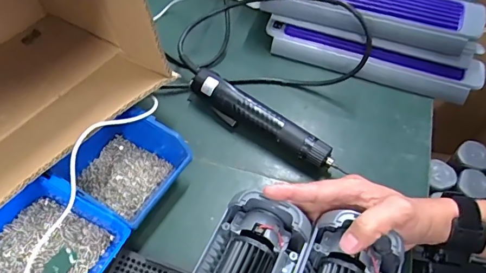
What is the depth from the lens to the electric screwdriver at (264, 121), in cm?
51.4
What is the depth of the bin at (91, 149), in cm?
45.8
